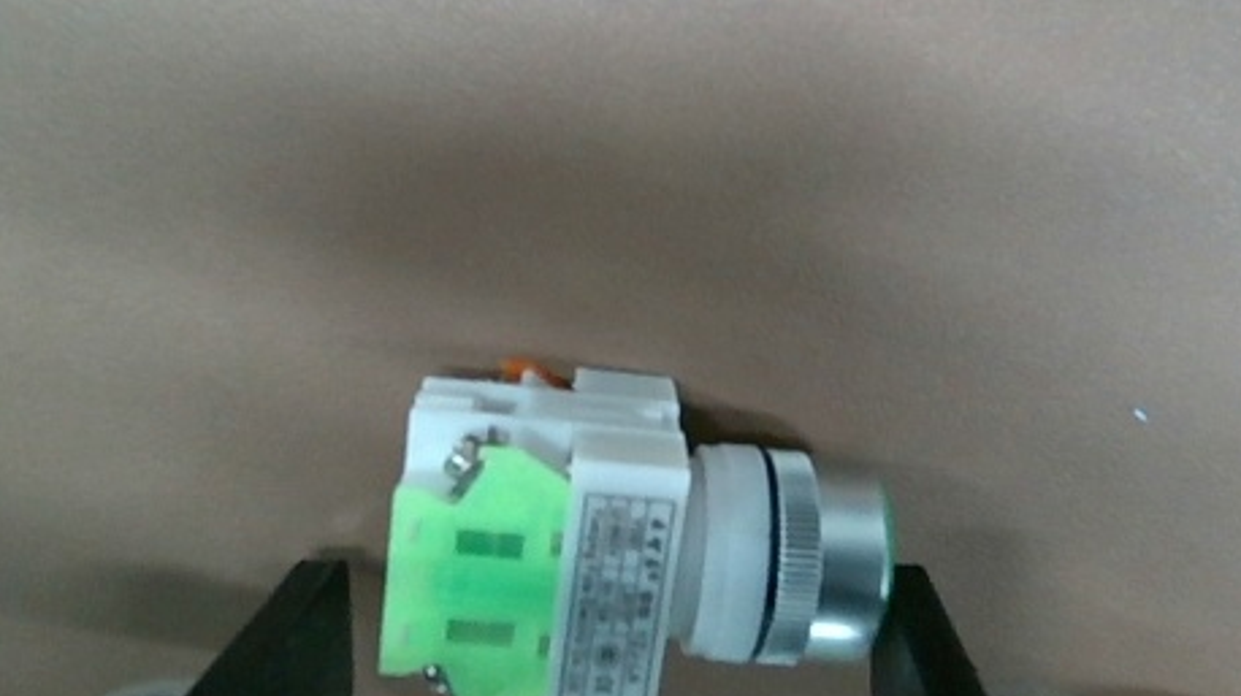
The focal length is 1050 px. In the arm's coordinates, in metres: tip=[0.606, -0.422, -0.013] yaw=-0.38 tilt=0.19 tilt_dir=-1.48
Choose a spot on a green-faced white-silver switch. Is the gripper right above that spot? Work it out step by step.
Green-faced white-silver switch: pixel (589, 586)
Going straight down, the gripper lands at: (611, 600)
Error right in the image ≈ -0.002 m
Error up in the image ≈ 0.027 m
Image right, in the arm's axes = (cos(yaw), sin(yaw)) = (cos(-0.38), sin(-0.38)) = (0.929, -0.371)
Image up, in the arm's axes = (-sin(yaw), cos(yaw)) = (0.371, 0.929)
Move = error right × image right + error up × image up = -0.002 × (0.929, -0.371) + 0.027 × (0.371, 0.929) = (0.008, 0.026) m
Target = tip + move = (0.606, -0.422) + (0.008, 0.026) = (0.614, -0.396) m
Length of the move = √(0.008² + 0.026²) = 0.027 m
Lined up (within 0.02 m)? 0.027 ≥ 0.02, so no
